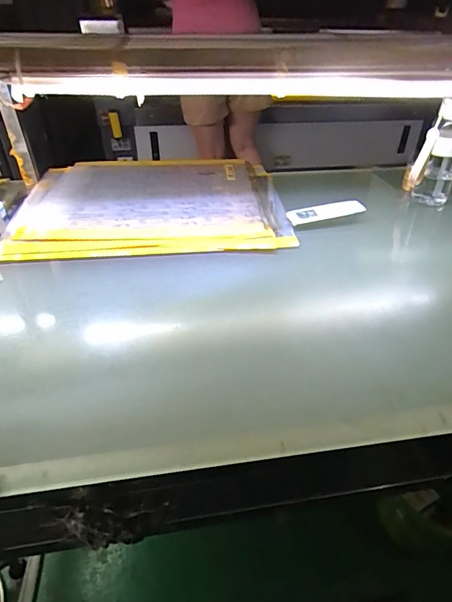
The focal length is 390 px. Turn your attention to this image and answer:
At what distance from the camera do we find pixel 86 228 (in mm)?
761

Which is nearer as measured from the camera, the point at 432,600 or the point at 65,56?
the point at 65,56

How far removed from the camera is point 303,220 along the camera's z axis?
30.79 inches

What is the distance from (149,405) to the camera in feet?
1.600

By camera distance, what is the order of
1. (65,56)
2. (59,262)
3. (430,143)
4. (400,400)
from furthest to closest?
(430,143) > (59,262) > (65,56) > (400,400)

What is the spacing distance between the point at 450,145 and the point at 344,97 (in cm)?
88.1

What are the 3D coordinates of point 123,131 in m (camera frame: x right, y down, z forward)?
(-0.413, -0.684, 1.565)

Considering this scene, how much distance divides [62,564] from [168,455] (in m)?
0.810

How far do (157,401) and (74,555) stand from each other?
2.519 ft

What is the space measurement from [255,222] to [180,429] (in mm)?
460

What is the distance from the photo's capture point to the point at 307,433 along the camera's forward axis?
17.08 inches

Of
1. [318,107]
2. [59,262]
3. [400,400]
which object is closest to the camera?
[400,400]

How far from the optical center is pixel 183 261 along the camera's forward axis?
0.707m

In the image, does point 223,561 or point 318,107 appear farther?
point 318,107

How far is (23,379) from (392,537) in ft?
2.888

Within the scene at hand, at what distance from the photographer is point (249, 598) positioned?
95.0cm

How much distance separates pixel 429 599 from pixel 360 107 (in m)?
1.606

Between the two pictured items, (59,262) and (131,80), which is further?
(59,262)

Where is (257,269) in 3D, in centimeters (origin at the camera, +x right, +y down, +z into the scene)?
(5.5, -5.6, 69.5)

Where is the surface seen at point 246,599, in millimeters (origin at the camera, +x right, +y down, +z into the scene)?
(49, 700, 950)

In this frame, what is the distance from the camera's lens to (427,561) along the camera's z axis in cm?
86.3

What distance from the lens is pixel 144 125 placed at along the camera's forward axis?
4.864 feet

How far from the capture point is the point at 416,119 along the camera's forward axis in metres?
1.675
